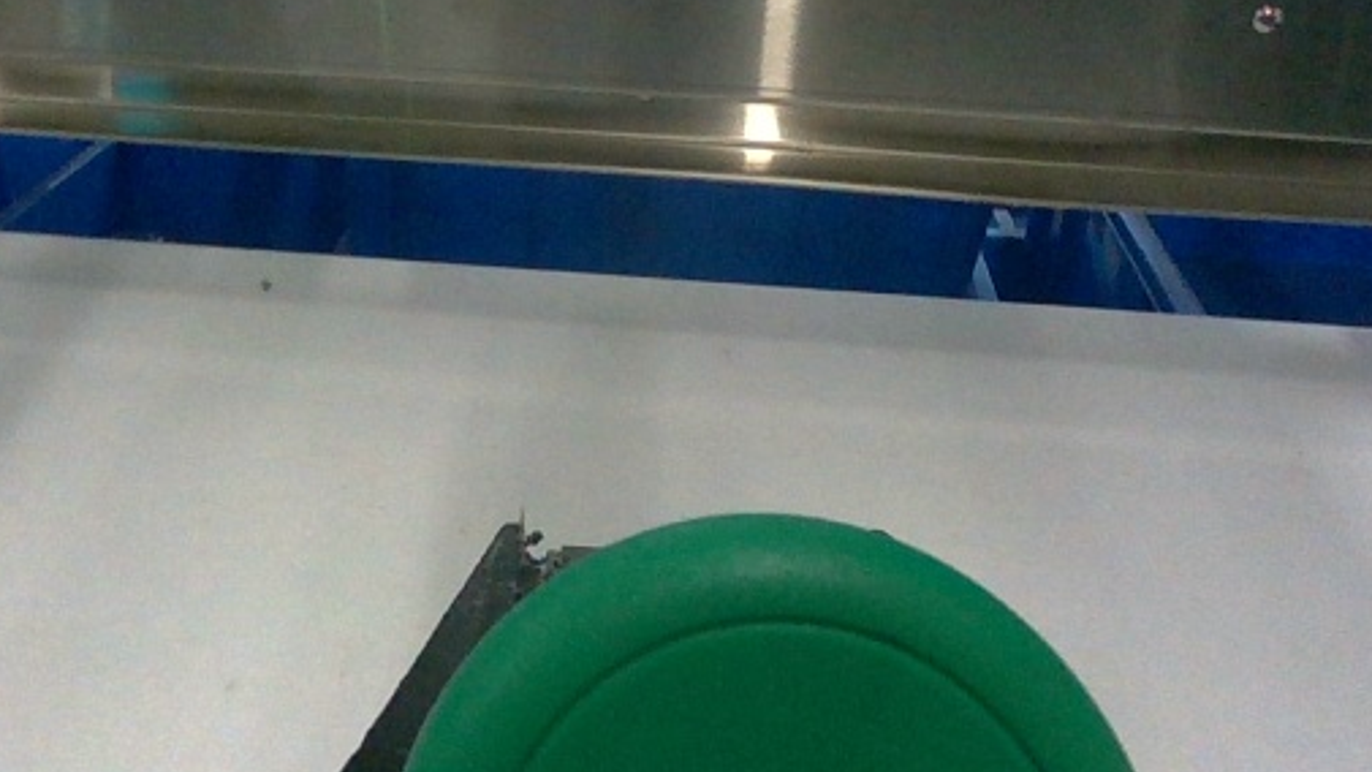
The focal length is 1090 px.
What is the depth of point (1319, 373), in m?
0.462
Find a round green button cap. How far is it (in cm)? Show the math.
Location: (753, 729)
Edges: (425, 731), (1109, 731)
Size in pixels = 1109 − 425 = 684 px
Real size ≈ 4.1 cm
Distance = focal length × real size / size in pixels = 1090 × 4.1 / 684 = 6.5 cm
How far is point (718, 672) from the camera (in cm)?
6.4
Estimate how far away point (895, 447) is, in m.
0.421
